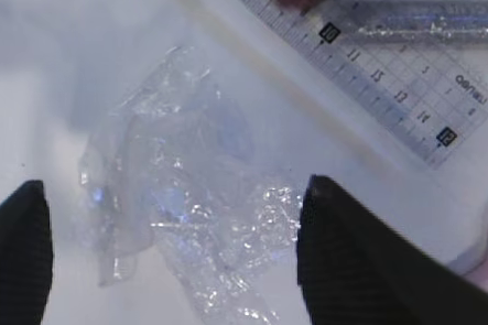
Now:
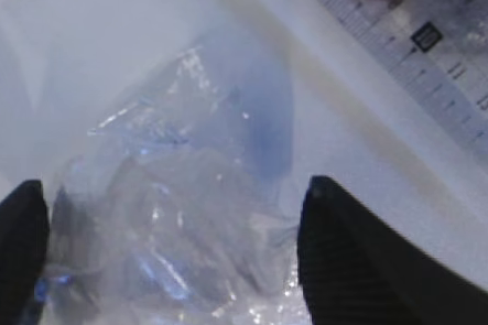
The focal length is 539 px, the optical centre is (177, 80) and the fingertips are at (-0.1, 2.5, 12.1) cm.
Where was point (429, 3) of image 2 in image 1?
[329, 10]
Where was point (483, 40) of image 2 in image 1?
[369, 32]
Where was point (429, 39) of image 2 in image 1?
[331, 33]
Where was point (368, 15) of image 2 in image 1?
[288, 21]
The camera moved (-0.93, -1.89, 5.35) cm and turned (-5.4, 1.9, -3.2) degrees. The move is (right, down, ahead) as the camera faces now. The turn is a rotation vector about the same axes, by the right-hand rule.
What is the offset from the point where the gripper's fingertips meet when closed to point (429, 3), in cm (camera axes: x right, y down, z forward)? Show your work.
Same point in image 1: (329, 10)
Lens distortion: small
With the camera's turn undone = (329, 10) rotated by (5.4, -1.9, 3.2) degrees = (317, -33)
Parallax in x = 317 − 429 = -112 px
Pixels from centre = 317 − 177 = 140 px
Depth = (focal length × move right − pixels from centre × move ahead) / parallax = (539 × (-0.93) − 140 × 5.35) / (-112) = (-501.27 − 749) / (-112) = -1250.27 / (-112) = 11.2 cm
Right of the camera = (x − centre x) × depth / focal length = (429 − 177) × 11.2 / 539 = 5.2 cm
Down from the camera = (y − centre y) × depth / focal length = (3 − 80) × 11.2 / 539 = -1.6 cm
Offset = (right, down, depth) − fingertips = (5.2, -1.6, 11.2) − (-0.1, 2.5, 12.1) = (5.3, -4.1, -0.9) cm
Is that point where the fingertips would close? no
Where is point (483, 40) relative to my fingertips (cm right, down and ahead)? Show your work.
Same point in image 1: (369, 32)
Lens distortion: small
With the camera's turn undone = (369, 32) rotated by (5.4, -1.9, 3.2) degrees = (355, -9)
Parallax in x = 355 − 483 = -128 px
Pixels from centre = 355 − 177 = 178 px
Depth = (focal length × move right − pixels from centre × move ahead) / parallax = (539 × (-0.93) − 178 × 5.35) / (-128) = (-501.27 − 952.3) / (-128) = -1453.57 / (-128) = 11.4 cm
Right of the camera = (x − centre x) × depth / focal length = (483 − 177) × 11.4 / 539 = 6.5 cm
Down from the camera = (y − centre y) × depth / focal length = (40 − 80) × 11.4 / 539 = -0.8 cm
Offset = (right, down, depth) − fingertips = (6.5, -0.8, 11.4) − (-0.1, 2.5, 12.1) = (6.6, -3.3, -0.7) cm
Is that point where the fingertips would close? no
